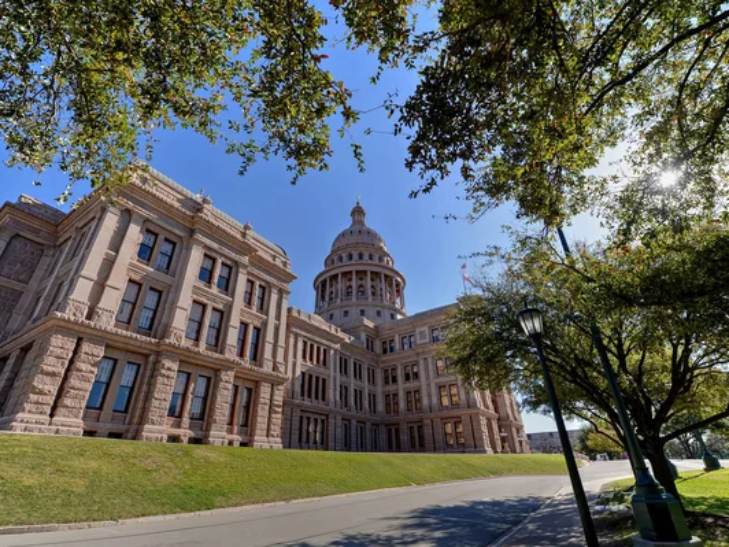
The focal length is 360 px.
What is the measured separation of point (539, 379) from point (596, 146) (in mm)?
11746

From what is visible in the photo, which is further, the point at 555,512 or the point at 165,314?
the point at 165,314

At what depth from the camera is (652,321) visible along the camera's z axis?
9.79 meters

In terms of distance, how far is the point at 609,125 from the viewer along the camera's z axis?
9.19 metres

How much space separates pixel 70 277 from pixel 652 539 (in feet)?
81.9

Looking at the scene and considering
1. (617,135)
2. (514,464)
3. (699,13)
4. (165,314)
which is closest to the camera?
(699,13)

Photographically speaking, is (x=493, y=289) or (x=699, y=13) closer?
(x=699, y=13)

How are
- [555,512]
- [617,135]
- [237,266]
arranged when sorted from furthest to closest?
[237,266]
[555,512]
[617,135]

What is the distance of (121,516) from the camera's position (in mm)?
9304

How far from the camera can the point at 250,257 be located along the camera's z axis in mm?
28623

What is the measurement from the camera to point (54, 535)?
7.67 meters

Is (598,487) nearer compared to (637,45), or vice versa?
(637,45)

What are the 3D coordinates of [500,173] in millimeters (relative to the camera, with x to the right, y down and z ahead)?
(2952, -2168, 7928)

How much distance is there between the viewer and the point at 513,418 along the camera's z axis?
5132 centimetres

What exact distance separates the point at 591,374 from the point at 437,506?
846 centimetres

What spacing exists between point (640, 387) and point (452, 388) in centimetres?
3460

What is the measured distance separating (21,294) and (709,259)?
1298 inches

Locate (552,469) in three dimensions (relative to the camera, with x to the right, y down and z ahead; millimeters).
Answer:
(17819, 18580, 34696)

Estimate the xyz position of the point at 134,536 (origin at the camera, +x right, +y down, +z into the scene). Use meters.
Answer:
(-5.03, 5.76, 7.83)

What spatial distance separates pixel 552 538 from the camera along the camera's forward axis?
8784mm

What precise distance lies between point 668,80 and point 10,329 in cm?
3195

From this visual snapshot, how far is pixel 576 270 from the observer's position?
31.8 feet

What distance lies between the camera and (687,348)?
10829 millimetres
